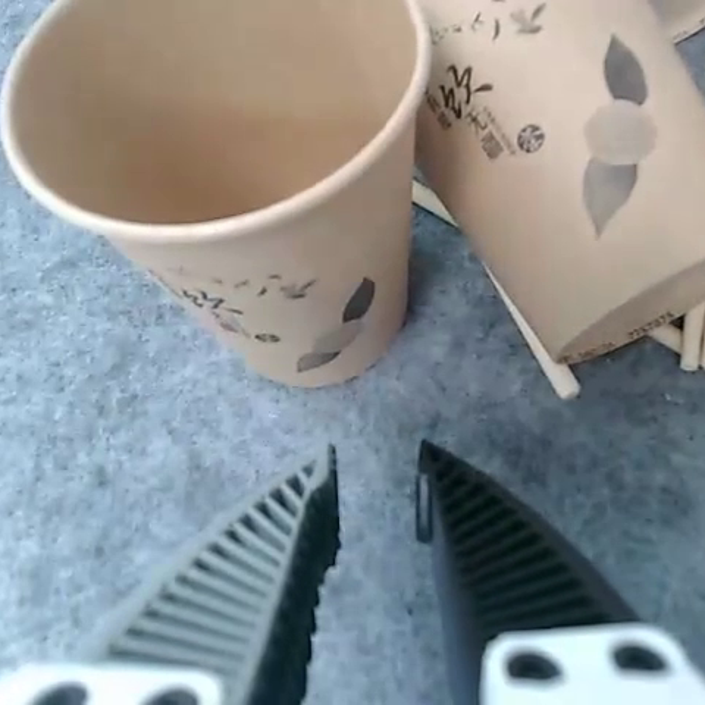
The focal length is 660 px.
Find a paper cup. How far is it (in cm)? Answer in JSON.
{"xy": [228, 138], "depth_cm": 15.5}
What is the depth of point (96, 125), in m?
0.124
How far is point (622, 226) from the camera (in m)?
0.120
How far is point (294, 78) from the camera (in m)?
0.147
